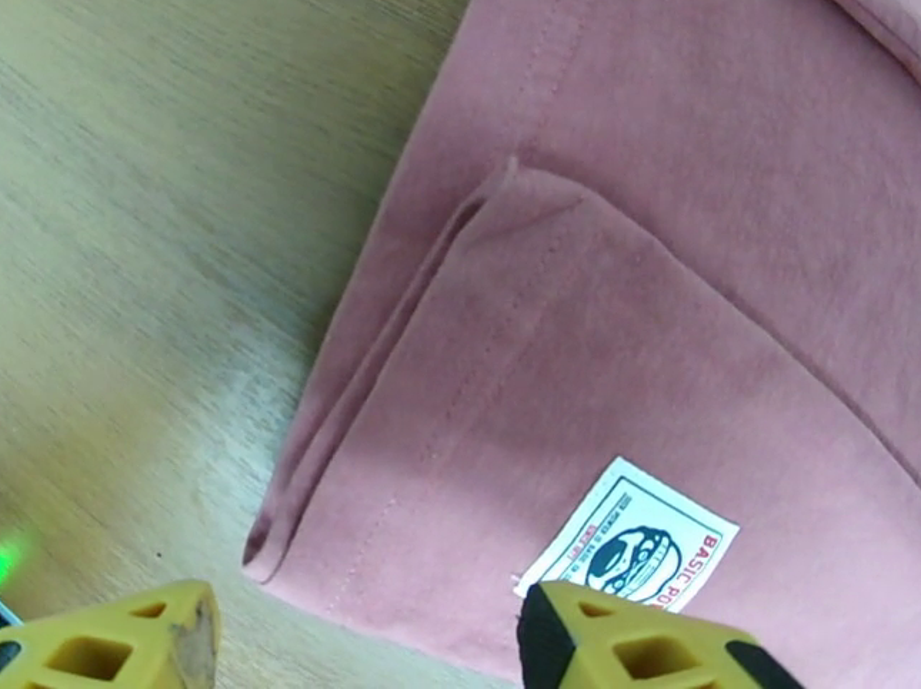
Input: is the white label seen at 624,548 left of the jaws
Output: no
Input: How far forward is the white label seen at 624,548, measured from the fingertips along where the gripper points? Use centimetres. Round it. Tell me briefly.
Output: Approx. 2 centimeters.
